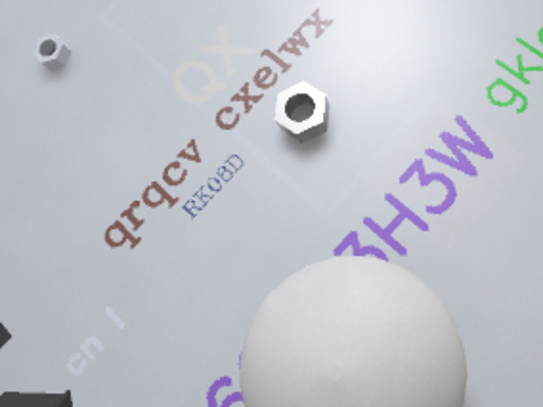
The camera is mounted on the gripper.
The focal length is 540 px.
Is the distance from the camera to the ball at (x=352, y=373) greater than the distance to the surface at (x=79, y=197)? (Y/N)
N

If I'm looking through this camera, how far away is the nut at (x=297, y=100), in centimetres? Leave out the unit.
21.7

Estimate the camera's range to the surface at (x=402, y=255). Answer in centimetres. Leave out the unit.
19.5

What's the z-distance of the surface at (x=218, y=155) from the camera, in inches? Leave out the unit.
8.9

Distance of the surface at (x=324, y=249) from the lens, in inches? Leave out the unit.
8.0

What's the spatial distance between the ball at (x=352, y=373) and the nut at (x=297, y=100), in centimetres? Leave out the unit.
12.3

